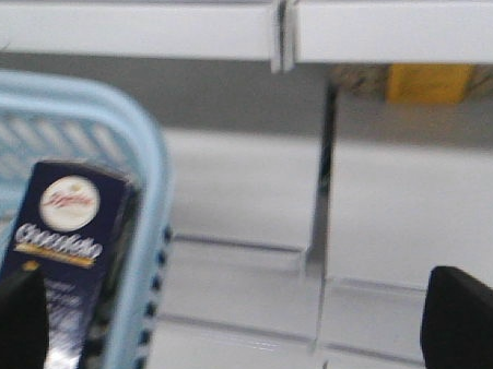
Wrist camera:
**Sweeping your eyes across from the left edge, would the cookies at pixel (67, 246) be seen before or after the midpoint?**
before

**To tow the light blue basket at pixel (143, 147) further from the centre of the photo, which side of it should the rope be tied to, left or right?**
left

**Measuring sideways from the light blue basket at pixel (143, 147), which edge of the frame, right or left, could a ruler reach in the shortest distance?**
left

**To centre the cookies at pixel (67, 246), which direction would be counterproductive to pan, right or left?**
right

